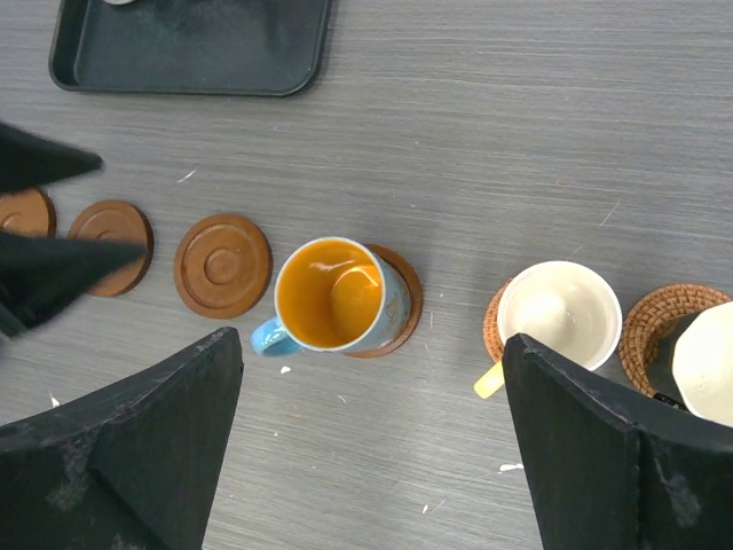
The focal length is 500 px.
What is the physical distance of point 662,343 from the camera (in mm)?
356

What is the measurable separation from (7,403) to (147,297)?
21.6cm

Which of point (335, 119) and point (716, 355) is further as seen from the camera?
point (335, 119)

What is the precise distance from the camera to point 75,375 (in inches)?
21.96

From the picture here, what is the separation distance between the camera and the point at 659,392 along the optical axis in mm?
364

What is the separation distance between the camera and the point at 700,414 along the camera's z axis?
0.29 m

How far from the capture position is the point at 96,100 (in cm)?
60.0

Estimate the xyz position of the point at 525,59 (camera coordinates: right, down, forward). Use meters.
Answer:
(0.154, -0.209, 0.474)

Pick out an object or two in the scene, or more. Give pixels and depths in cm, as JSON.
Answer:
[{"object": "black rectangular tray", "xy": [188, 57], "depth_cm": 57.2}]

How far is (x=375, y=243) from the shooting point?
1.604 feet

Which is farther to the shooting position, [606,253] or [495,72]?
[495,72]

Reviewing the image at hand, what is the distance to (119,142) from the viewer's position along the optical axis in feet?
1.91

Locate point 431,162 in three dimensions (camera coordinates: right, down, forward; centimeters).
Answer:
(6.4, -11.0, 48.5)

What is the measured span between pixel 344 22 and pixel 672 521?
55.9 cm

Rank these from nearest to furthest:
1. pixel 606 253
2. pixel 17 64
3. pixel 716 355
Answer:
1. pixel 716 355
2. pixel 606 253
3. pixel 17 64

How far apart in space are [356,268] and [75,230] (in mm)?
343

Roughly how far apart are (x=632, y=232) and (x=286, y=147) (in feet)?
1.14

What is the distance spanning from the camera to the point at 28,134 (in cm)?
30.4
